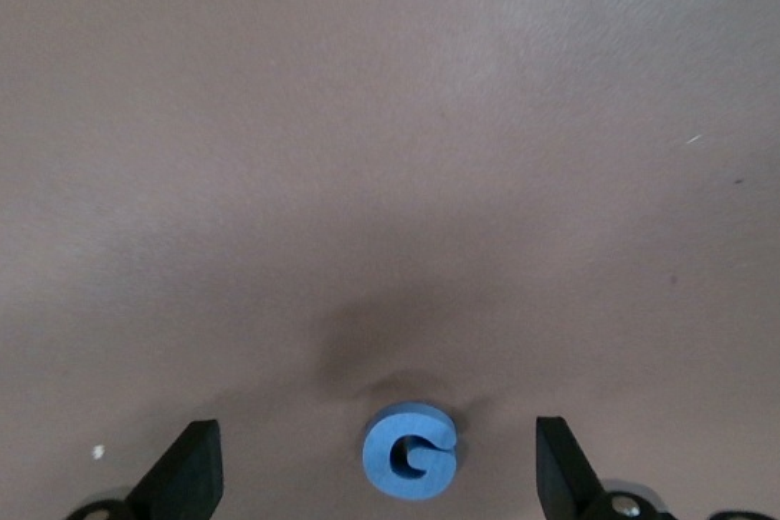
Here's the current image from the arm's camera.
From the current fingertip position, the small blue letter @ column 407, row 451 is reached by moving 0.009 m to the right, 0.017 m down and 0.019 m forward.
